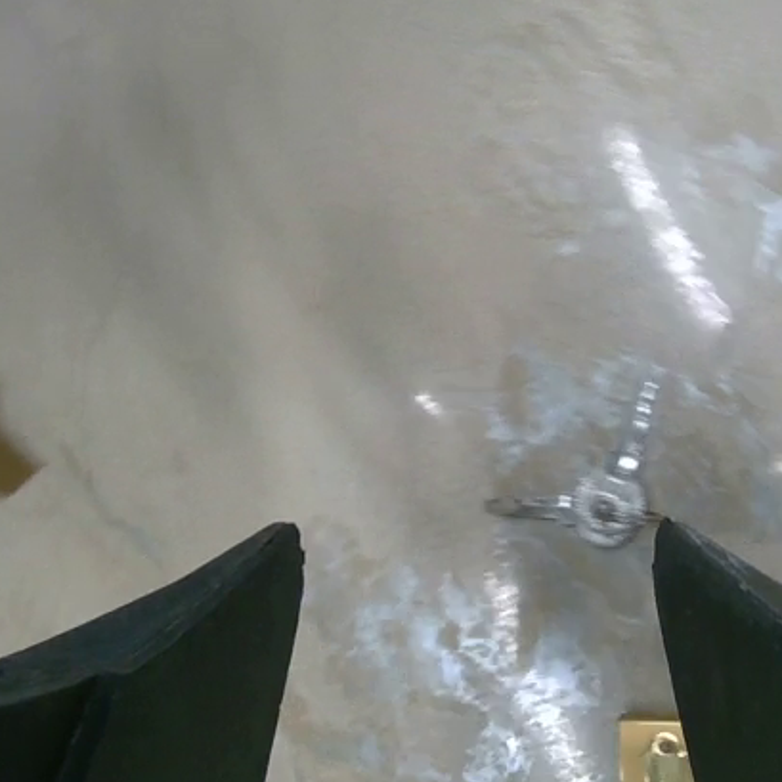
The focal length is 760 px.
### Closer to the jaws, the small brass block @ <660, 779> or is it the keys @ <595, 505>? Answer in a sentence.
Of the small brass block @ <660, 779> and the keys @ <595, 505>, the one closer to the gripper's fingertips is the keys.

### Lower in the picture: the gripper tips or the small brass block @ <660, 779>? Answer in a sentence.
In the picture, the small brass block @ <660, 779> appears lower than the gripper tips.

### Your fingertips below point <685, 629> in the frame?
No.

